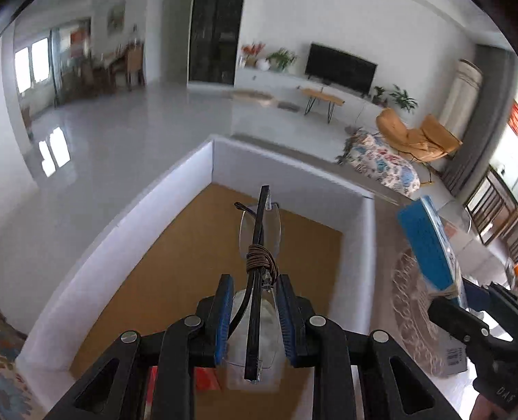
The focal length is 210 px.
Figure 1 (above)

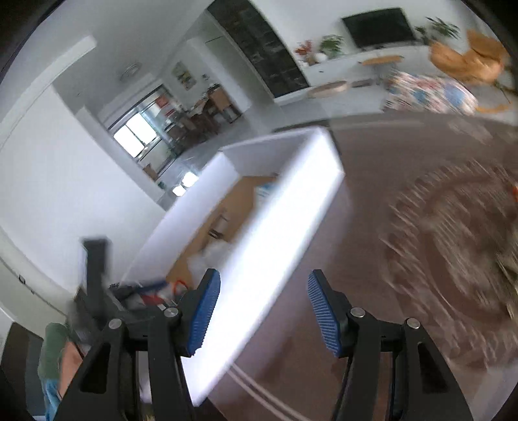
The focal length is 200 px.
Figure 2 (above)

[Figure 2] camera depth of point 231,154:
47 cm
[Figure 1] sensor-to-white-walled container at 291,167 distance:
33 cm
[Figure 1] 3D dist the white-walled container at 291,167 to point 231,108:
233 cm
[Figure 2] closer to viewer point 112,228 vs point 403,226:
Point 403,226
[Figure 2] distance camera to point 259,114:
321 cm
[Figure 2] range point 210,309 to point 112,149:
358 cm
